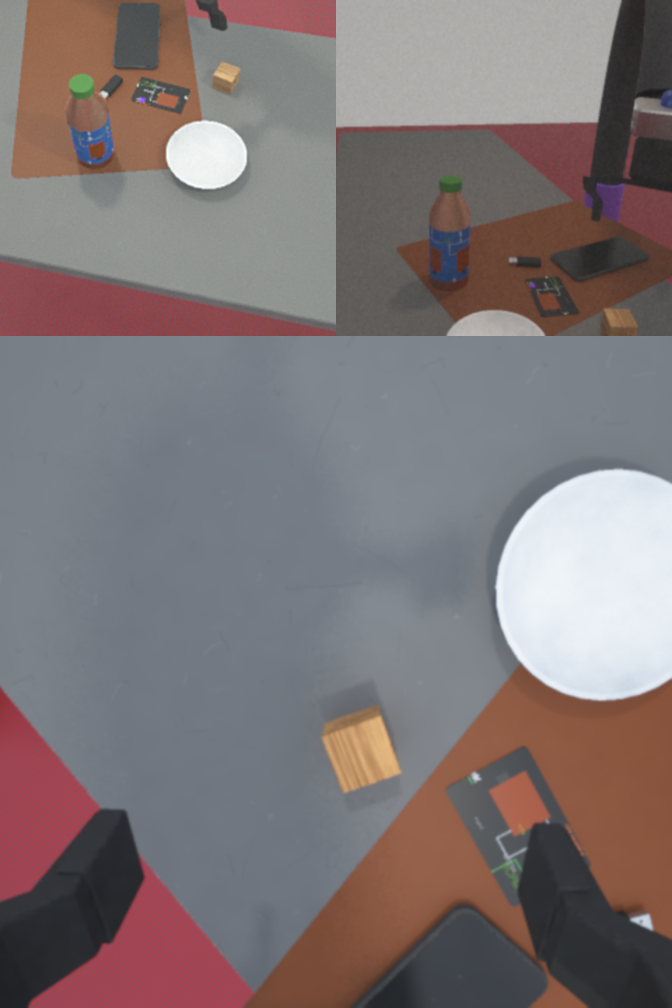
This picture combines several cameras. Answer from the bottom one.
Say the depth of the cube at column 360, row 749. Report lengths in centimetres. Around 25.0 cm.
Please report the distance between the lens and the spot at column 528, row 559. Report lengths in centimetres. It's roughly 25.8 cm from the lens.
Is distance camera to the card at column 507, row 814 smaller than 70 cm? yes
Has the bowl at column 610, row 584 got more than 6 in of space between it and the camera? yes
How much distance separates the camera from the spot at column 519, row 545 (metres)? Somewhere near 0.250 m.
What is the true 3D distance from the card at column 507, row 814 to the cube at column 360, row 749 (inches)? Approximately 4.1 in.
